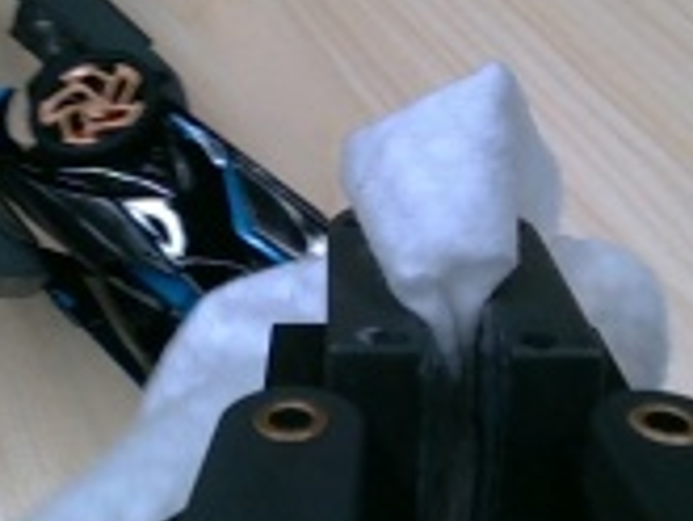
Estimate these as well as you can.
Judging by eye, point [564, 144] is 8.8 inches from the camera.
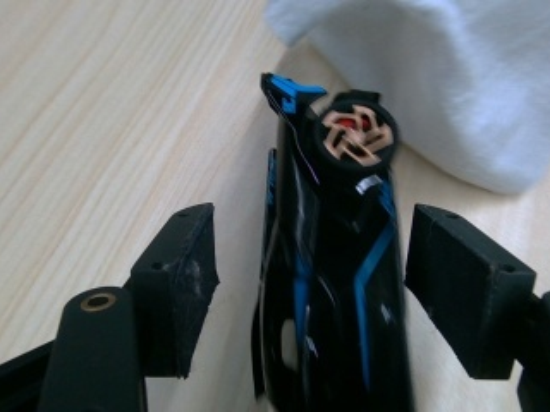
Judging by eye, point [432, 277] is 3.4 inches from the camera.
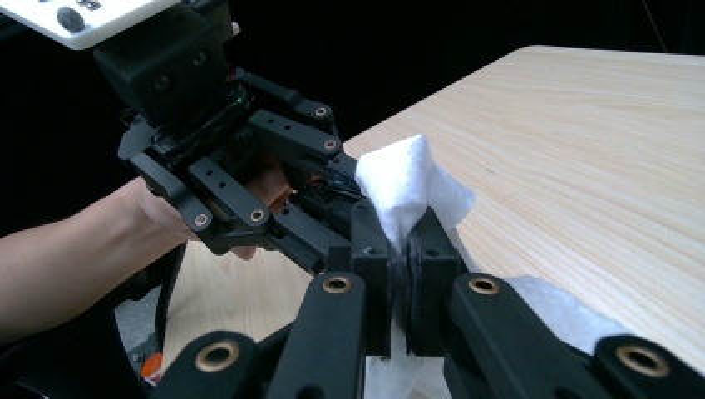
Judging by eye, point [225, 90] is 6.7 inches from the camera.
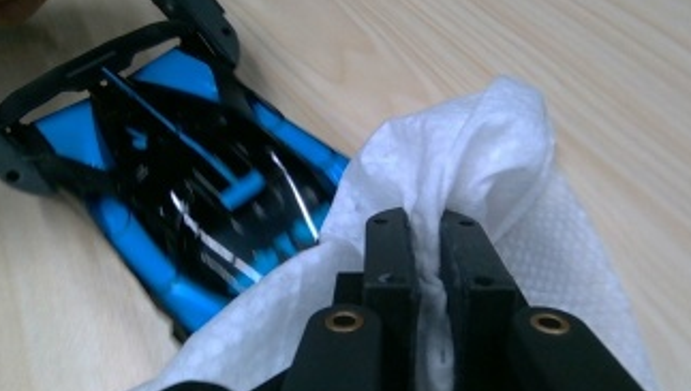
Judging by eye, point [446, 150] is 4.0 inches from the camera.
